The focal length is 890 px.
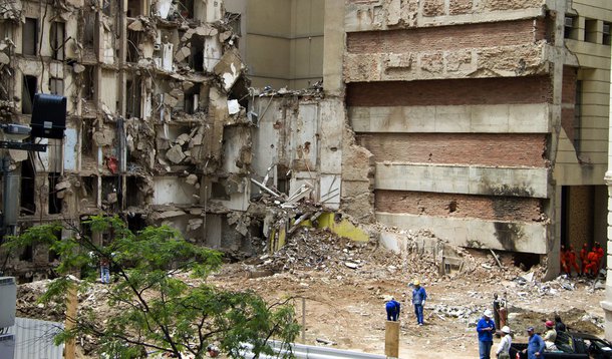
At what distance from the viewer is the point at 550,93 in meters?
26.5

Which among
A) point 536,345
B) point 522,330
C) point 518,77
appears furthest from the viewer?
point 518,77

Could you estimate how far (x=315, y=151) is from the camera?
30.7 m

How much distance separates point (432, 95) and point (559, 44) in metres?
4.21

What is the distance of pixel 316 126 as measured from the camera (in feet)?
101

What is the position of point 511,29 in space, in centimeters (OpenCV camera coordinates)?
(619, -452, 2678)

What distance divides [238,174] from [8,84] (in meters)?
9.04

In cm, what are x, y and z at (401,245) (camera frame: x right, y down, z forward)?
(301, 207, 2792)

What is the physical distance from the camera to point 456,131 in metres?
27.9

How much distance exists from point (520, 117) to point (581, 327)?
785 centimetres

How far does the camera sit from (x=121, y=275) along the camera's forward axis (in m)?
10.8

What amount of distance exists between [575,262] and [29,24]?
59.4ft

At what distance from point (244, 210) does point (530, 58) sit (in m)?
11.2

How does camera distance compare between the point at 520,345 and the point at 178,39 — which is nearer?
the point at 520,345

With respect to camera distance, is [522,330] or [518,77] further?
[518,77]

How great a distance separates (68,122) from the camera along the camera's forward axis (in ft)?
88.7

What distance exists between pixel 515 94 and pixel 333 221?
23.6ft

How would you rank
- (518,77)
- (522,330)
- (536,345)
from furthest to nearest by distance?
1. (518,77)
2. (522,330)
3. (536,345)

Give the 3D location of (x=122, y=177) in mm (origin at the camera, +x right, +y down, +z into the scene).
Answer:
(-5927, -49, 28750)

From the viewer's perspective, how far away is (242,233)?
3122 cm

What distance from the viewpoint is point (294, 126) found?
3125 cm

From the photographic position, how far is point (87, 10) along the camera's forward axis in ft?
90.4
